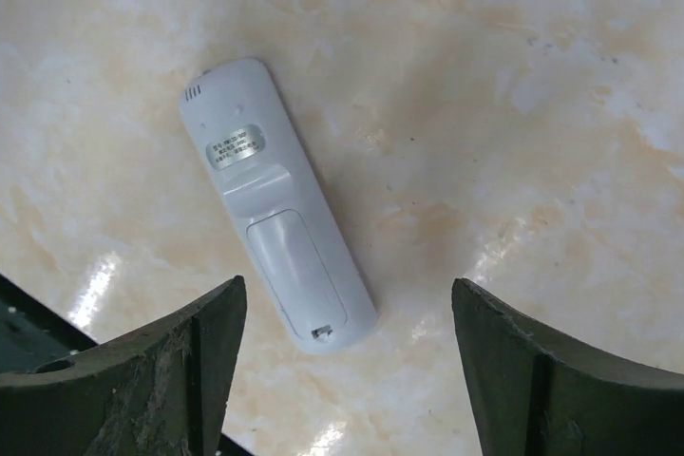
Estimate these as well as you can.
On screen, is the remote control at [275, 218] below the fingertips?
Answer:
no
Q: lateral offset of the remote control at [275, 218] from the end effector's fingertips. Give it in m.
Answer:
left: 0.033 m
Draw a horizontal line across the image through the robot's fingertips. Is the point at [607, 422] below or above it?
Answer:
below
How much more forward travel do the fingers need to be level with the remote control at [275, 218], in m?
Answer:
0.041 m
